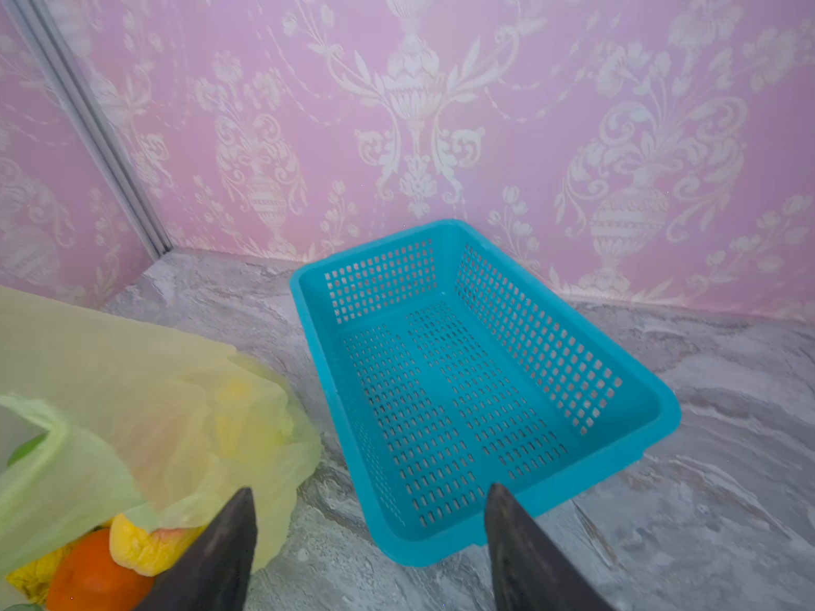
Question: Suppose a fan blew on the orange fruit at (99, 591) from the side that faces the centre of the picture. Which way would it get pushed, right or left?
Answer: left

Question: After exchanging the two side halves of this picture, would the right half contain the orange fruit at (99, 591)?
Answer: yes

